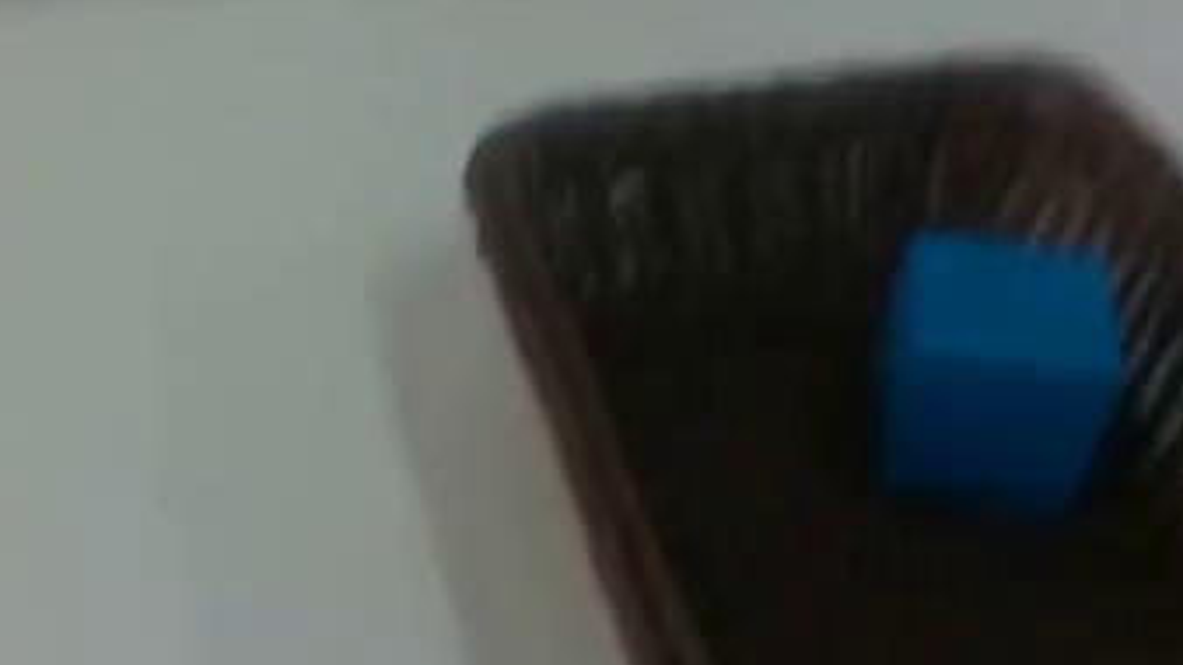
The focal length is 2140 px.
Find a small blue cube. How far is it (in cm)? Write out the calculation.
Position in the image: (1002, 341)
Opposite edges: (987, 510), (1016, 242)
Apparent size = sqrt((1016 - 987)^2 + (510 - 242)^2) = 270 px
True size: about 7.0 cm
Depth = focal length * true size / apparent size = 2140 * 7.0 / 270 = 55.5 cm
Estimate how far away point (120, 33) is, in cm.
76.7
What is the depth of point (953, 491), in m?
0.56
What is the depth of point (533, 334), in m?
0.54
